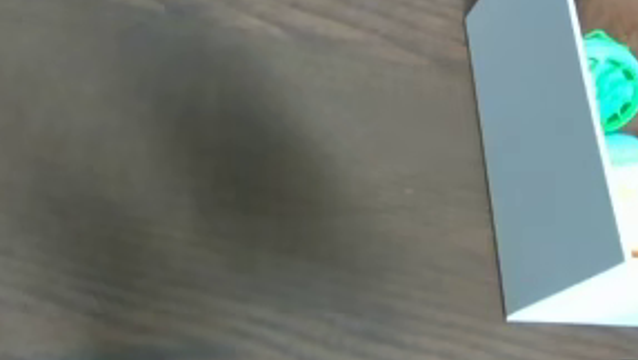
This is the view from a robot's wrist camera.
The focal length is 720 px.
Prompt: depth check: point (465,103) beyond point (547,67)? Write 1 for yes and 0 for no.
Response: 1

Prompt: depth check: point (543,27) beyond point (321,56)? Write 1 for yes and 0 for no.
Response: 0

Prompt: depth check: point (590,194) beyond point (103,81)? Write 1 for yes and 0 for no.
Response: 0

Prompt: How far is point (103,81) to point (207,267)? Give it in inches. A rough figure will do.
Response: About 5 in.

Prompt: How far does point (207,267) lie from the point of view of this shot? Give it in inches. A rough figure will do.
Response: About 14 in.

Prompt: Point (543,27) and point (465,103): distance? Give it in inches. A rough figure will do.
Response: About 3 in.

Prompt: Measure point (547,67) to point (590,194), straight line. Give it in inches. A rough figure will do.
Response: About 3 in.

